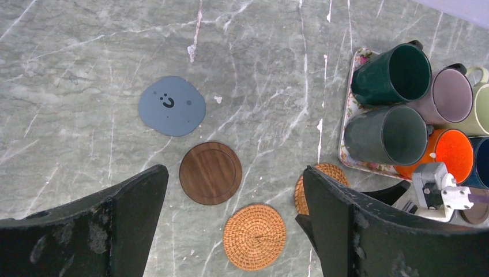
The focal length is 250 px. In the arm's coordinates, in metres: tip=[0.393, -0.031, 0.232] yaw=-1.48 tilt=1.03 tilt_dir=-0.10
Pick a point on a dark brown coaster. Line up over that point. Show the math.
Dark brown coaster: pixel (211, 172)
Going straight down, the gripper lands at: (192, 167)
Gap right in the image ≈ 0.026 m
Gap up in the image ≈ -0.007 m
Image right, in the arm's axes = (cos(yaw), sin(yaw)) = (cos(-1.48), sin(-1.48)) = (0.091, -0.996)
Image up, in the arm's axes = (-sin(yaw), cos(yaw)) = (0.996, 0.091)
Move = gap right × image right + gap up × image up = 0.026 × (0.091, -0.996) + (-0.007) × (0.996, 0.091) = (-0.005, -0.027) m
New position = tip + move = (0.393, -0.031) + (-0.005, -0.027) = (0.388, -0.058) m
Distance to move = √((-0.005)² + (-0.027)²) = 0.027 m
Lined up before moving (within 0.02 m)? 0.027 ≥ 0.02, so no
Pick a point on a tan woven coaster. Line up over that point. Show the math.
Tan woven coaster: pixel (254, 239)
Going straight down, the gripper lands at: (192, 167)
Gap right in the image ≈ 0.095 m
Gap up in the image ≈ -0.106 m
Image right, in the arm's axes = (cos(yaw), sin(yaw)) = (cos(-1.48), sin(-1.48)) = (0.091, -0.996)
Image up, in the arm's axes = (-sin(yaw), cos(yaw)) = (0.996, 0.091)
Move = gap right × image right + gap up × image up = 0.095 × (0.091, -0.996) + (-0.106) × (0.996, 0.091) = (-0.097, -0.104) m
New position = tip + move = (0.393, -0.031) + (-0.097, -0.104) = (0.296, -0.135) m
Distance to move = √((-0.097)² + (-0.104)²) = 0.142 m
Lined up before moving (within 0.02 m)? 0.142 ≥ 0.02, so no
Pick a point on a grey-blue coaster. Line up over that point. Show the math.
Grey-blue coaster: pixel (172, 102)
Going straight down, the gripper lands at: (192, 167)
Gap right in the image ≈ -0.032 m
Gap up in the image ≈ 0.090 m
Image right, in the arm's axes = (cos(yaw), sin(yaw)) = (cos(-1.48), sin(-1.48)) = (0.091, -0.996)
Image up, in the arm's axes = (-sin(yaw), cos(yaw)) = (0.996, 0.091)
Move = gap right × image right + gap up × image up = -0.032 × (0.091, -0.996) + 0.090 × (0.996, 0.091) = (0.087, 0.040) m
New position = tip + move = (0.393, -0.031) + (0.087, 0.040) = (0.480, 0.009) m
Distance to move = √(0.087² + 0.040²) = 0.096 m
Lined up before moving (within 0.02 m)? 0.096 ≥ 0.02, so no
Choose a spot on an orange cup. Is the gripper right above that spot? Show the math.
Orange cup: pixel (448, 149)
Going straight down, the gripper lands at: (192, 167)
Gap right in the image ≈ 0.403 m
Gap up in the image ≈ 0.035 m
Image right, in the arm's axes = (cos(yaw), sin(yaw)) = (cos(-1.48), sin(-1.48)) = (0.091, -0.996)
Image up, in the arm's axes = (-sin(yaw), cos(yaw)) = (0.996, 0.091)
Move = gap right × image right + gap up × image up = 0.403 × (0.091, -0.996) + 0.035 × (0.996, 0.091) = (0.072, -0.398) m
New position = tip + move = (0.393, -0.031) + (0.072, -0.398) = (0.465, -0.429) m
Distance to move = √(0.072² + (-0.398)²) = 0.404 m
Lined up (within 0.02 m)? 0.404 ≥ 0.02, so no
